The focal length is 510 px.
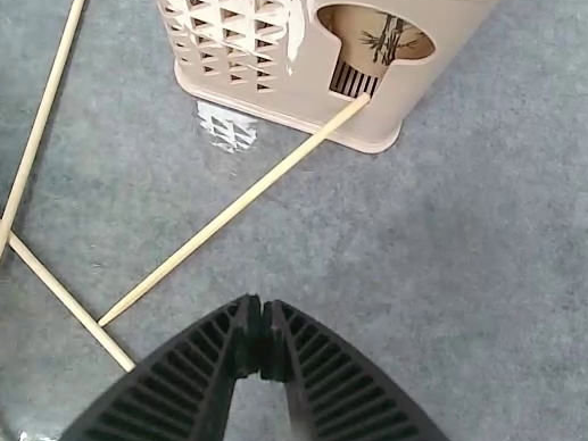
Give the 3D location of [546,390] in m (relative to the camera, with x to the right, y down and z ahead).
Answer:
(0.148, 0.100, 0.298)

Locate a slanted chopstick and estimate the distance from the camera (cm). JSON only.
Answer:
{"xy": [235, 211], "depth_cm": 29.3}

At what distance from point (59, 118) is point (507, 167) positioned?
27.7 centimetres

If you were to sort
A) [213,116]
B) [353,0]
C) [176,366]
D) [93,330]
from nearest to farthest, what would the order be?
[176,366] < [353,0] < [93,330] < [213,116]

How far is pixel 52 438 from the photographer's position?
275mm

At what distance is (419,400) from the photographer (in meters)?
0.293

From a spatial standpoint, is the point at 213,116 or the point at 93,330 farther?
the point at 213,116

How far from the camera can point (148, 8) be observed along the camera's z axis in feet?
1.078

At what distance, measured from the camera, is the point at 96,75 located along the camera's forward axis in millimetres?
317

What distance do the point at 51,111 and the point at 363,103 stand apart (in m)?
0.187

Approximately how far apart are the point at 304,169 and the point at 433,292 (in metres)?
0.108

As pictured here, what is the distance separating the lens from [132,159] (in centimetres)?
30.9

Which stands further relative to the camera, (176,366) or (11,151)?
(11,151)

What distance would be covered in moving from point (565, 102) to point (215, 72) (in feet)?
0.746

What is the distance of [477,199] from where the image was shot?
0.319 meters

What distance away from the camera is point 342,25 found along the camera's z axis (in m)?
0.210

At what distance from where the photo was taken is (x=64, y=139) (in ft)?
1.011

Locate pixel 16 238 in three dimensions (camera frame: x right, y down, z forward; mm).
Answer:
(-156, 10, 292)
